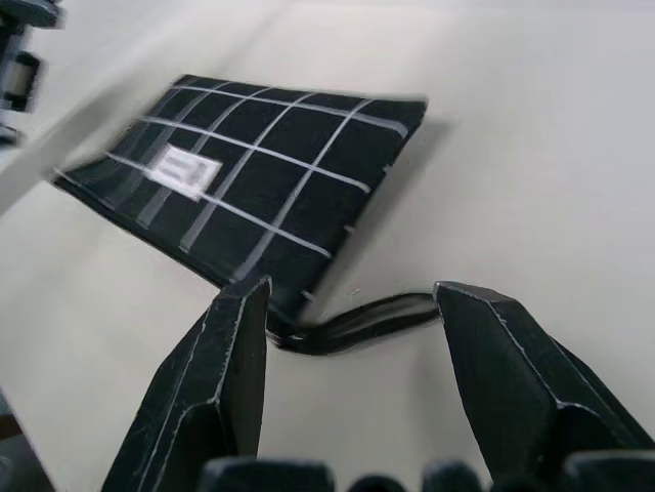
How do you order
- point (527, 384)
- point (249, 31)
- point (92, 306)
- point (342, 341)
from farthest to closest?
point (249, 31) > point (92, 306) > point (342, 341) > point (527, 384)

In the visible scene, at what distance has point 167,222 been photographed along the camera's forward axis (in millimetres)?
204

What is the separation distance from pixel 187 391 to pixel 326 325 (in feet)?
0.325

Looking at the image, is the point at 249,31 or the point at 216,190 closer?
the point at 216,190

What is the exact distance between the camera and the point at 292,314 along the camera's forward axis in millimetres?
153

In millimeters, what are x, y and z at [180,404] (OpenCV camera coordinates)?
(-20, 23, 58)

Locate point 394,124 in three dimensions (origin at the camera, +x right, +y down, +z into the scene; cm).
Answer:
(3.3, -5.5, 18.4)

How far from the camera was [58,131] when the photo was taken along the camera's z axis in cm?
36.4

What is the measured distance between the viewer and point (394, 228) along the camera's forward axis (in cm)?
17.7

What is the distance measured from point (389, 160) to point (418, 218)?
2.8 cm

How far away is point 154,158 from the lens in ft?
0.786

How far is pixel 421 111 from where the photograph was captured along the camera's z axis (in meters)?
0.187

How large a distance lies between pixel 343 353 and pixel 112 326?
0.131 meters

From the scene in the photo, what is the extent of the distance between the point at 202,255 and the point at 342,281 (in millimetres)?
65

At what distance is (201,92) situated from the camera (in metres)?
0.259

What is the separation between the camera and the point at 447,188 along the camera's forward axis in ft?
0.586

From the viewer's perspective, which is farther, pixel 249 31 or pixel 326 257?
pixel 249 31

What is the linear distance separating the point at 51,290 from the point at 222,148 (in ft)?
0.461

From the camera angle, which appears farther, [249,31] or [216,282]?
[249,31]

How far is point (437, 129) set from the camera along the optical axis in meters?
0.197

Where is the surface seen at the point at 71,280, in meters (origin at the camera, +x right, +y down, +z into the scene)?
(-0.152, 0.020, 0.242)

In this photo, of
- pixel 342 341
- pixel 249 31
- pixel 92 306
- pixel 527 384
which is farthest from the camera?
pixel 249 31
